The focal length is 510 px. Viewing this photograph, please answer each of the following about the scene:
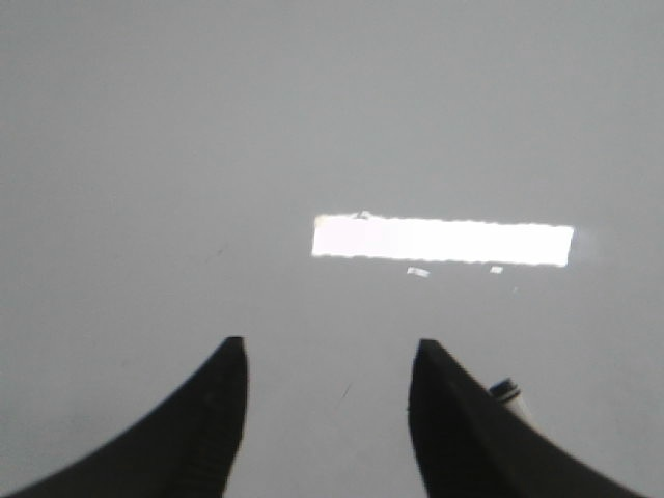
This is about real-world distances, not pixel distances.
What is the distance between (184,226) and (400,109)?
16.4 centimetres

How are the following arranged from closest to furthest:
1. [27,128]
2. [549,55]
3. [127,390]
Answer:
[127,390]
[27,128]
[549,55]

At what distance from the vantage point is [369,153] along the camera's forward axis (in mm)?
331

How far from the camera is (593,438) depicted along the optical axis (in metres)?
0.272

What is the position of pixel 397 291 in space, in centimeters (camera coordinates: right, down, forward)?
(3.7, 3.6, 29.3)

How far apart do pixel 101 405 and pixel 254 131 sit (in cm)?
17.6

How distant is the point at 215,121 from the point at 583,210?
0.245 meters

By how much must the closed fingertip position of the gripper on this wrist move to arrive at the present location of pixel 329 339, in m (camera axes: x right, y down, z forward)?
(-0.001, 0.027, 0.159)

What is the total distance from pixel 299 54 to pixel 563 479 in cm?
33.3

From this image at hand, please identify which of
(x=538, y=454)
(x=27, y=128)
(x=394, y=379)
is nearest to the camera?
(x=538, y=454)

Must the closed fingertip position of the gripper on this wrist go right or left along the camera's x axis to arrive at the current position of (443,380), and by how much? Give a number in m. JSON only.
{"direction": "right", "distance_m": 0.020}

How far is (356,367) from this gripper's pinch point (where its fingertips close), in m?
0.160

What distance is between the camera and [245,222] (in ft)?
0.975

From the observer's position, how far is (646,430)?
27.9 centimetres

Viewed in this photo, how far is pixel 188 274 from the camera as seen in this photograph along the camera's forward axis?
0.279 metres

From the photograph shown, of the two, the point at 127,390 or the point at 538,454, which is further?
the point at 127,390

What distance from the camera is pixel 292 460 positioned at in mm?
247

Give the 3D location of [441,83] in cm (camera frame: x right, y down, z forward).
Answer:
(7.7, -10.3, 36.4)

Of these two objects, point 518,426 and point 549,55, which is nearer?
point 518,426

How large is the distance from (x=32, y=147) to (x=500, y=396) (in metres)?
0.296

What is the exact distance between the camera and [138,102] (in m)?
0.321

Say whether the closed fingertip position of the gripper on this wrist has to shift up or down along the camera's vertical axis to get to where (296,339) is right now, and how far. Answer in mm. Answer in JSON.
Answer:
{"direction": "down", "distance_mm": 26}

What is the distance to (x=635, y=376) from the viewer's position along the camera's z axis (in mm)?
292

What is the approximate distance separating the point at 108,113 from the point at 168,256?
0.337 feet

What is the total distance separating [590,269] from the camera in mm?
318

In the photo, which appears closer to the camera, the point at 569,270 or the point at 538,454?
the point at 538,454

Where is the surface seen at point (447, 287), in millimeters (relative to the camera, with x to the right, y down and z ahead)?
(67, 35, 298)
